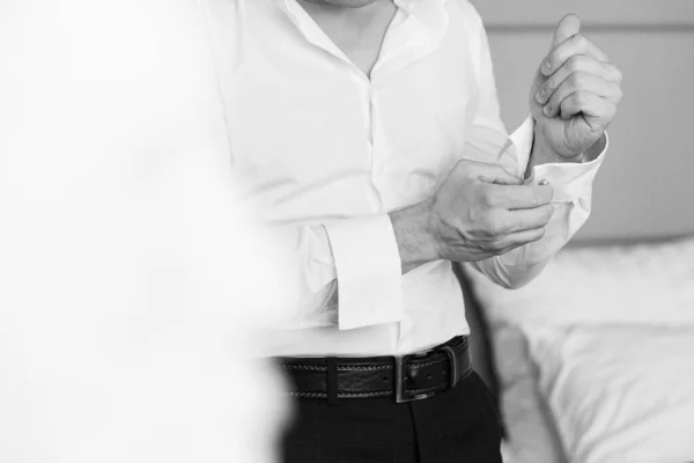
true width of the shirt cuff at [367, 271]: 0.2 ft.
the shirt cuff at [367, 271] tip-to-tip length: 0.4 ft.
the black leather belt depth: 4.5 ft.
